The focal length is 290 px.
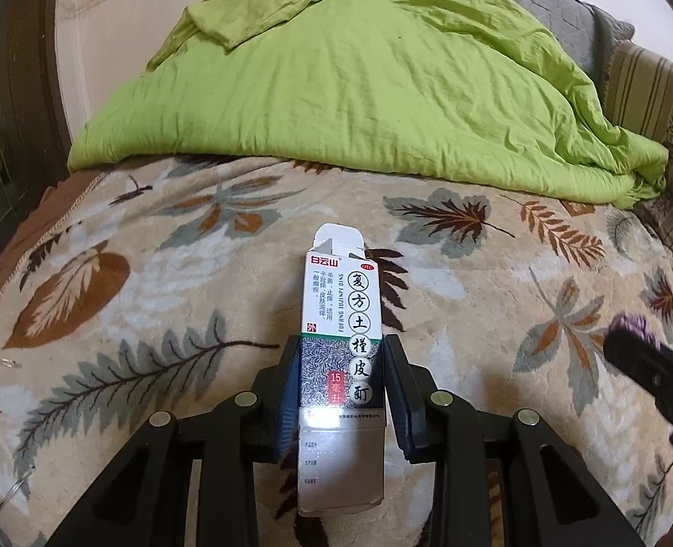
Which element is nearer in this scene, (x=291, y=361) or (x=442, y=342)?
(x=291, y=361)

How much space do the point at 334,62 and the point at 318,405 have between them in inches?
16.67

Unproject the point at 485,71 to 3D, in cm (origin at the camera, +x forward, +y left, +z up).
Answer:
(39.3, -27.5, 37.5)

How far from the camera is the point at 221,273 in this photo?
0.211 m

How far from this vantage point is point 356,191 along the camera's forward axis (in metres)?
0.329

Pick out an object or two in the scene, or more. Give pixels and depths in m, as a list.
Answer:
- medicine carton (341,332): 0.114 m
- leaf-patterned bed blanket (166,294): 0.200 m

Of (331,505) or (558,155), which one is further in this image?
(558,155)

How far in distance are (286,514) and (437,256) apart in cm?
23.5

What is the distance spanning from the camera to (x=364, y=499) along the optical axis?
86mm

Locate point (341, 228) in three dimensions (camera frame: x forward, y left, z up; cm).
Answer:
(17.7, -0.3, 2.8)

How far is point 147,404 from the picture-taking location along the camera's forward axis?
137 mm

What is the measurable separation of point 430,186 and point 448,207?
0.053 metres

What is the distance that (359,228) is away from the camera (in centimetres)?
27.4

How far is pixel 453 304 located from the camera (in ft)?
0.712

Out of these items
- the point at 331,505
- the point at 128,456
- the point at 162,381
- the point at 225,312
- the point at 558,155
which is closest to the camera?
the point at 128,456

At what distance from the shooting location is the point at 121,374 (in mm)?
148

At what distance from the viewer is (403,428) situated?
0.075 metres

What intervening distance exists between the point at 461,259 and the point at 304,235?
0.145 meters
